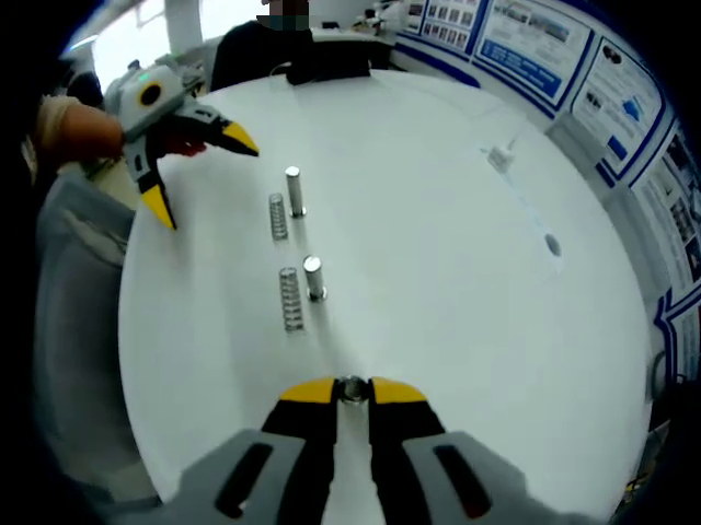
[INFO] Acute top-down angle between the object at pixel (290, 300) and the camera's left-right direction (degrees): 78
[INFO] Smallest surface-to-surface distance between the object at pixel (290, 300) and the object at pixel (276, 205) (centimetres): 3.2
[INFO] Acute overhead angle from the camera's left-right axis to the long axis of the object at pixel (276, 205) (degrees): 74
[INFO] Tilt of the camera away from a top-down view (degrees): 28
